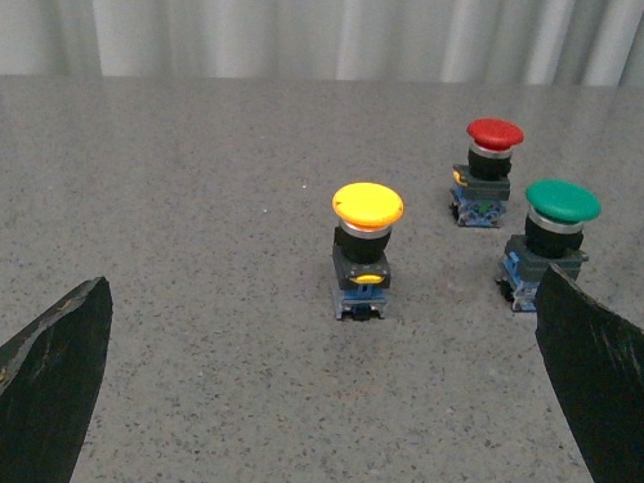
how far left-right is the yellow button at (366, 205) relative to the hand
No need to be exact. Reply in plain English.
Relative to the jaws, the side-to-side position of the yellow button at (366, 205) is 5 cm right.
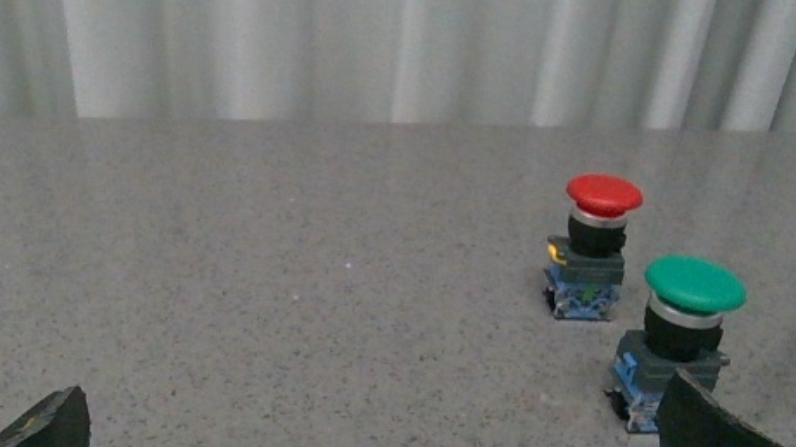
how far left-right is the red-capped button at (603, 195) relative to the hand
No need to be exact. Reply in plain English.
Relative to the jaws, the side-to-side position of the red-capped button at (603, 195) is 15 cm right.
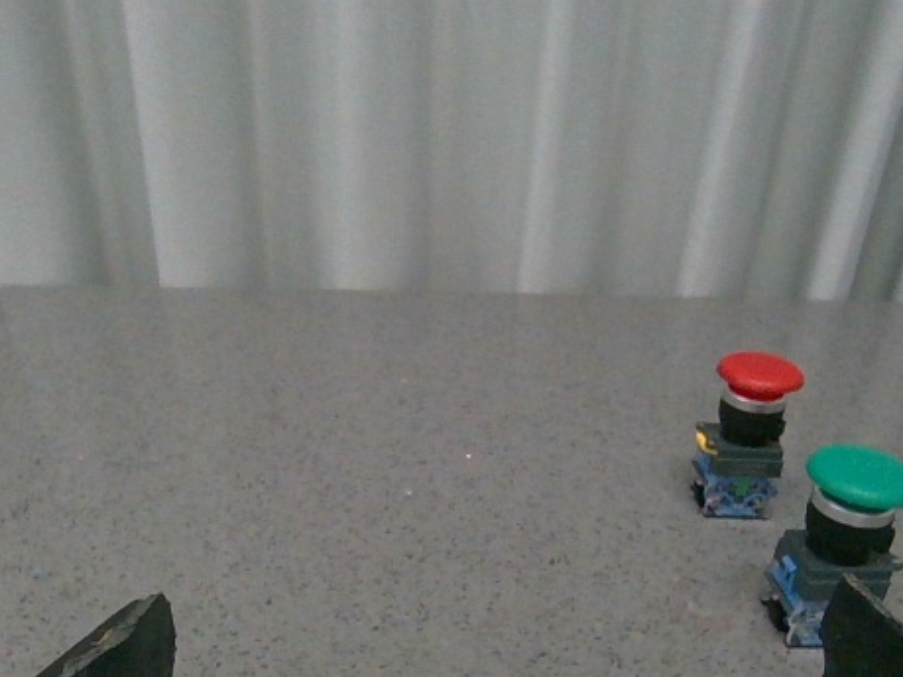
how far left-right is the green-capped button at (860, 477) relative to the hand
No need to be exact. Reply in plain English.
Relative to the jaws, the side-to-side position of the green-capped button at (860, 477) is 16 cm right.
